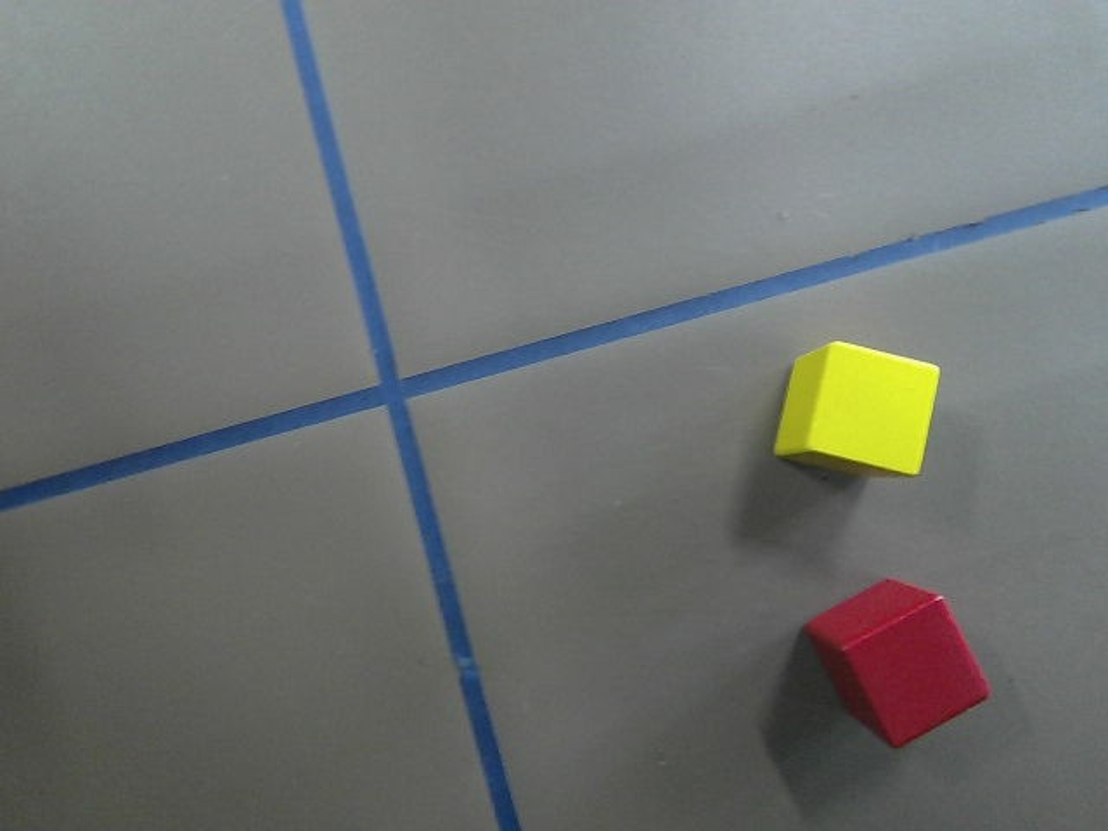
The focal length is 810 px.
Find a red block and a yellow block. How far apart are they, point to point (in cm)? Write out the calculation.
Red block: pixel (897, 658), depth ≈ 33.6 cm
Yellow block: pixel (859, 402), depth ≈ 34.2 cm
Offset in the image plane ≈ 10.8 cm
Depth offset = 34.2 - 33.6 = 0.6 cm
Distance = √(offset in the image plane² + depth offset²) = √(10.8² + 0.6²) = 10.8 cm
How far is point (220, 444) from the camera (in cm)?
38.1
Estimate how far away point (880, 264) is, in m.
0.396
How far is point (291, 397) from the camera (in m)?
0.383
